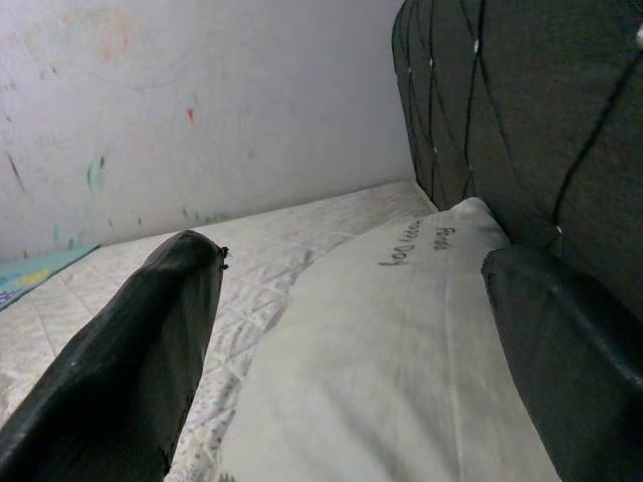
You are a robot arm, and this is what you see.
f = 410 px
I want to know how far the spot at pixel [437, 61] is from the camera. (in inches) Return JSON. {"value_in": 29.7}
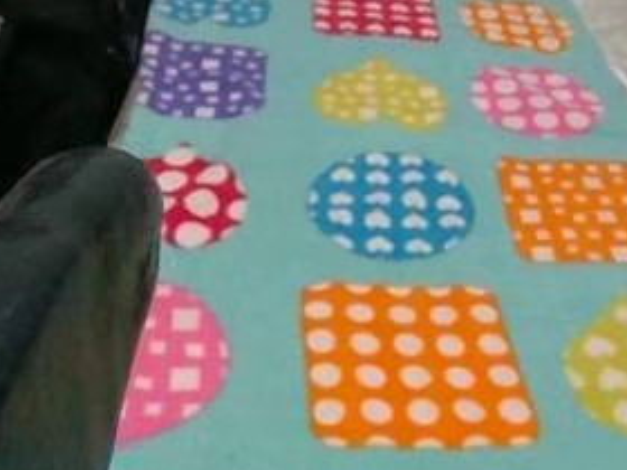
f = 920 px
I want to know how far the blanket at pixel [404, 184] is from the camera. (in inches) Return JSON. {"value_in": 29.1}
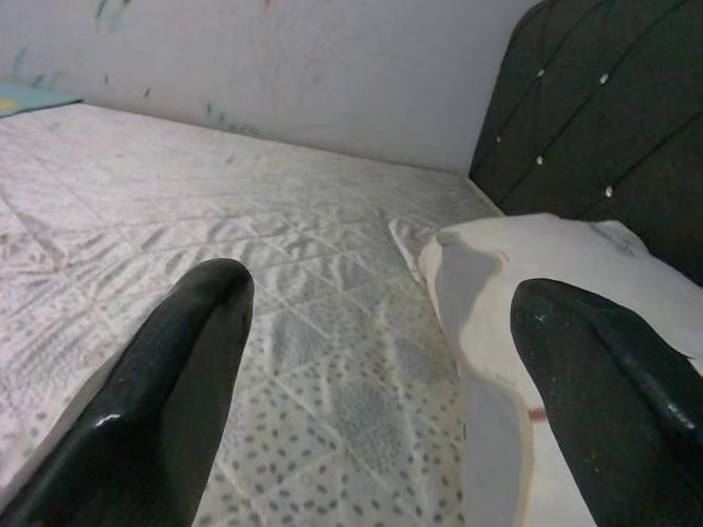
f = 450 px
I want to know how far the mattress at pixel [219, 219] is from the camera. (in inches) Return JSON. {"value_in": 31.2}
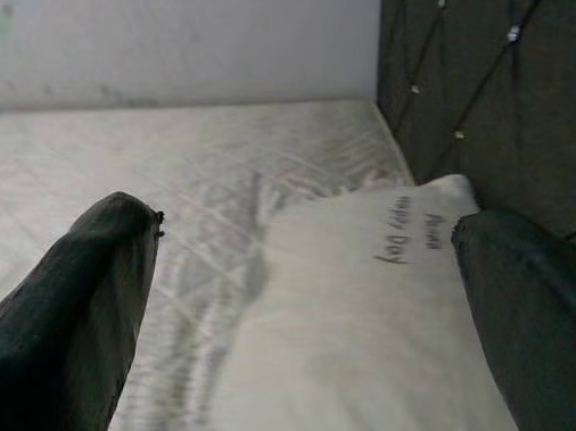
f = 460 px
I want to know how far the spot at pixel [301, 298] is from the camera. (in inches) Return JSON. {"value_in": 18.8}
